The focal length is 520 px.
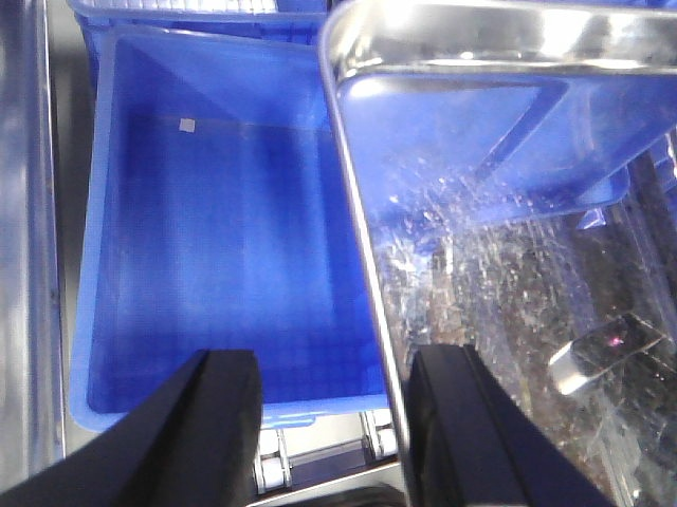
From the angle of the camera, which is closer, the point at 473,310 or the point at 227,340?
the point at 473,310

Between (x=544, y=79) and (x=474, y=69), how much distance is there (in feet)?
0.130

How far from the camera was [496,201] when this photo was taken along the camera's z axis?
29.7cm

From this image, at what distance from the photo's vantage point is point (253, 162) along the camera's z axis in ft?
2.425

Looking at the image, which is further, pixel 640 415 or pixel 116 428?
pixel 640 415

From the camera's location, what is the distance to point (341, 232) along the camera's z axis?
2.351 feet

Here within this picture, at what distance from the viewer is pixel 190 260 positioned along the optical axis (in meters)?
0.663

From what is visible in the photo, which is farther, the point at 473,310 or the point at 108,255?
the point at 108,255

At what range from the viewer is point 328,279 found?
0.697 meters

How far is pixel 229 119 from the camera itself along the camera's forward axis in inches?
29.43

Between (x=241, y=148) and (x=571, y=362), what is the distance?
1.833 ft

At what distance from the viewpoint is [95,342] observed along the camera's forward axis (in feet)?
1.305

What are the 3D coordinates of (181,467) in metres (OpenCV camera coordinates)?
(-0.022, 0.036, 0.081)

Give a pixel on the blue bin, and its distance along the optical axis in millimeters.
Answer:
(213, 242), 679 millimeters

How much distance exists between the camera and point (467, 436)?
3.29 inches

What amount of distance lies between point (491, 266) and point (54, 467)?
23.8 centimetres

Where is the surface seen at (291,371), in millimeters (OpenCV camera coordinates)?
(-41, 173, 642)

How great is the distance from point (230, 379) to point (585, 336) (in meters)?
0.242
